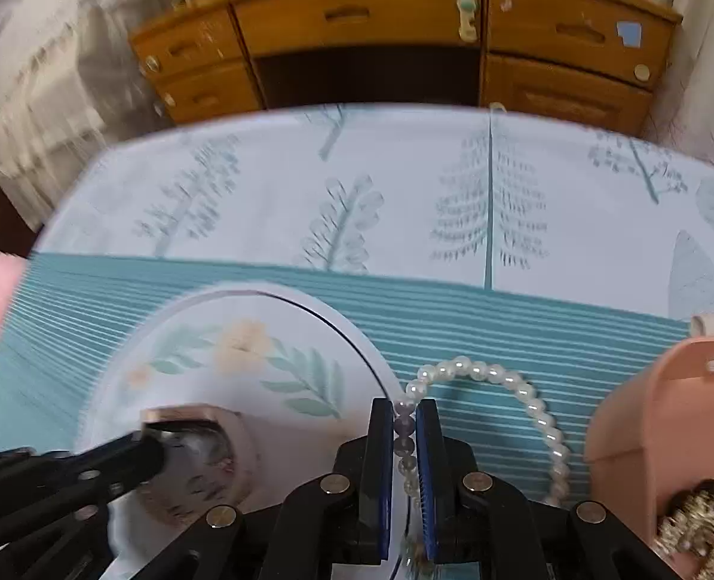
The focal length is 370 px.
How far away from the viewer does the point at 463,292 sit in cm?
16.8

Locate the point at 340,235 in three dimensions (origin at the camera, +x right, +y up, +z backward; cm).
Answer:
(-0.9, 3.0, -20.0)

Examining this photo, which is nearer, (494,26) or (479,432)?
(479,432)

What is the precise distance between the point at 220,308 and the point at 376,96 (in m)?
0.684

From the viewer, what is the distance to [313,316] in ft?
0.580

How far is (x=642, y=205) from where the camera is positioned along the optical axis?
177 millimetres

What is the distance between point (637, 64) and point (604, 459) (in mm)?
703

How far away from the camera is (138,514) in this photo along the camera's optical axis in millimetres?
138

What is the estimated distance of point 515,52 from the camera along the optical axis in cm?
52.1

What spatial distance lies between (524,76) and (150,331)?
2.314 ft

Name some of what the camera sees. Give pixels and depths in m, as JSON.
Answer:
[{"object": "pearls", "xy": [511, 381], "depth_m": 0.139}, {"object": "watch", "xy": [187, 438], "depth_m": 0.153}]

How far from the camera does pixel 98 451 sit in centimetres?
11.4

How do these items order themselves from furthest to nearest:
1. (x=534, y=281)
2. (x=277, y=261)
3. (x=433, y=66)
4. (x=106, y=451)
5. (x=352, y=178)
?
(x=433, y=66), (x=352, y=178), (x=277, y=261), (x=534, y=281), (x=106, y=451)

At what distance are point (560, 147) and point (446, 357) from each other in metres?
0.175

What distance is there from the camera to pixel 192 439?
15.3cm

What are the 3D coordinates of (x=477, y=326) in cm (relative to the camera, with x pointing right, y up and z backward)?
(5.4, -1.6, -15.8)

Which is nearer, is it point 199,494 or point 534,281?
point 199,494

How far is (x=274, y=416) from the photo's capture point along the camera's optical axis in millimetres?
154
